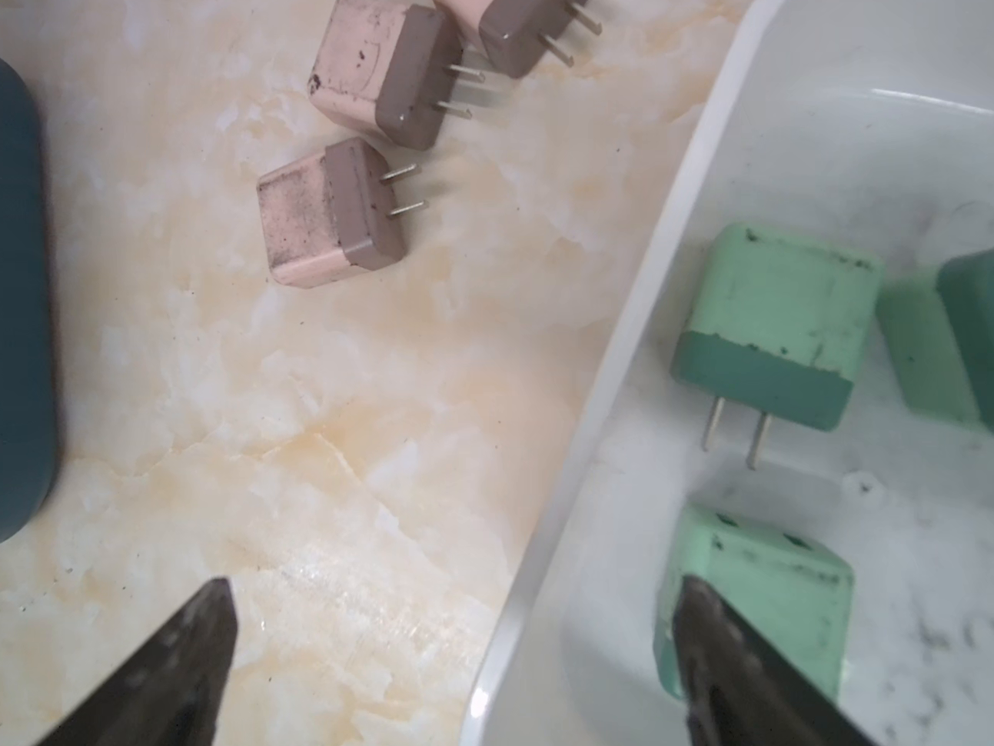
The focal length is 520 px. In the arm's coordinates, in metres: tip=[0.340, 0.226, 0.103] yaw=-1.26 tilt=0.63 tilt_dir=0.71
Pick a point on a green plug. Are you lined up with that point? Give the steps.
Green plug: pixel (763, 599)
Where the gripper would land if lowered straight down: (531, 516)
Gap right in the image ≈ 0.065 m
Gap up in the image ≈ -0.009 m
Image right, in the arm's axes = (cos(yaw), sin(yaw)) = (cos(-1.26), sin(-1.26)) = (0.306, -0.952)
Image up, in the arm's axes = (-sin(yaw), cos(yaw)) = (0.952, 0.306)
Move = gap right · image right + gap up · image up = 0.065 · (0.306, -0.952) + (-0.009) · (0.952, 0.306) = (0.011, -0.065) m
Target = tip + move = (0.340, 0.226) + (0.011, -0.065) = (0.351, 0.161) m
Length of the move = √(0.011² + (-0.065)²) = 0.066 m
Lined up (within 0.02 m)? 0.066 ≥ 0.02, so no
